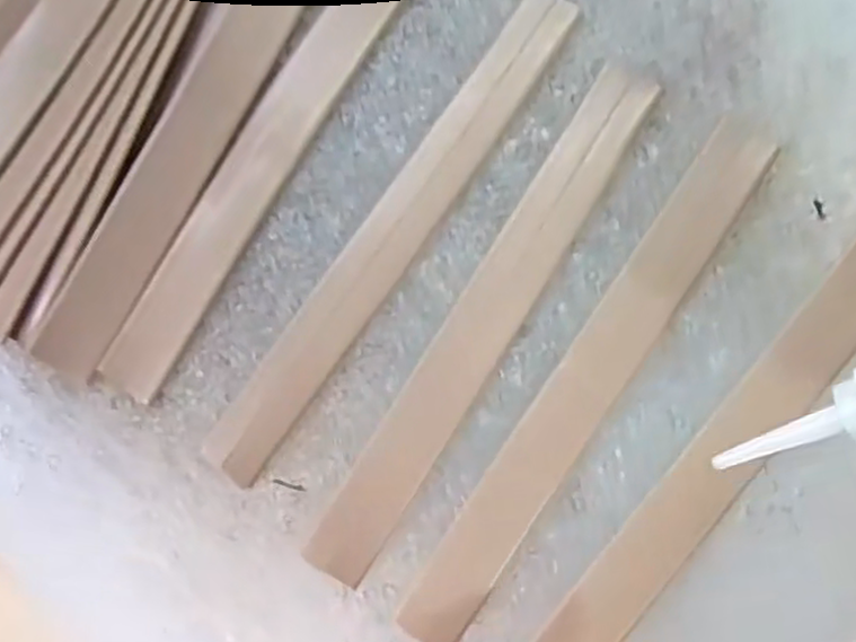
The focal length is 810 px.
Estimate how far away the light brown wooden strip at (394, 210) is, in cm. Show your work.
Edges: (563, 0), (222, 470)
True size ≈ 13.6 cm
Apparent size = √((563 - 222)² + (470 - 0)²) = 581 px
Depth = focal length × true size / apparent size = 810 × 13.6 / 581 = 19.0 cm
